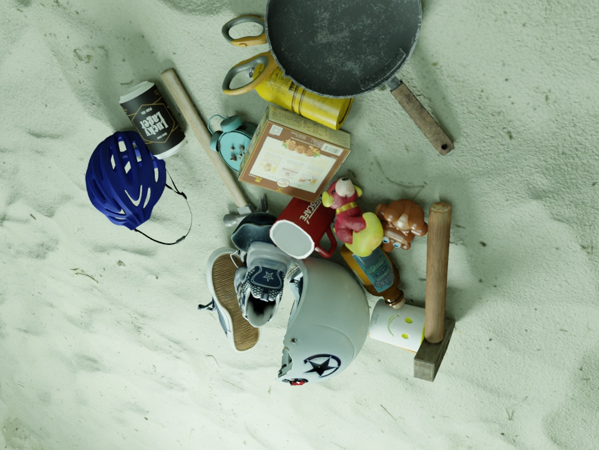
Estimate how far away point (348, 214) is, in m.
0.938
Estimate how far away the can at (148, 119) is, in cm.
104.2
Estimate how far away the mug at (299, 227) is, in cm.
102.6
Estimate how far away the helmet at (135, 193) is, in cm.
112.6
